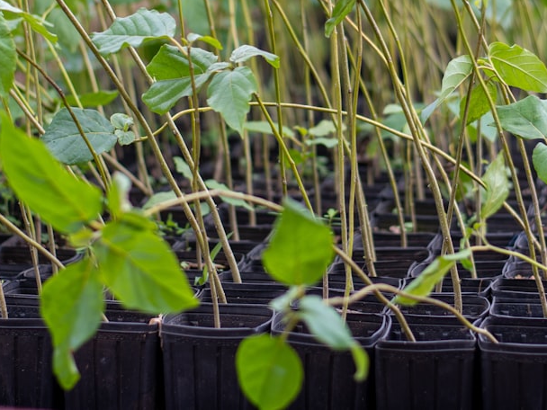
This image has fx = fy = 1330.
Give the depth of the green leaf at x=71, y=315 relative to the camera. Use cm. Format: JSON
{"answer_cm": 65.1}
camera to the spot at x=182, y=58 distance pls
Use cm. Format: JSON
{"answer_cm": 82.4}
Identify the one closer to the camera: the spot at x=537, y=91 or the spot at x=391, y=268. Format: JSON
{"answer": "spot at x=537, y=91"}
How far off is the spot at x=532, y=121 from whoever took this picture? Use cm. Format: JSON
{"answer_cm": 84.4}
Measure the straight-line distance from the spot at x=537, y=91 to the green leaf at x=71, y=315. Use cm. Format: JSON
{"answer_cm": 35.9}
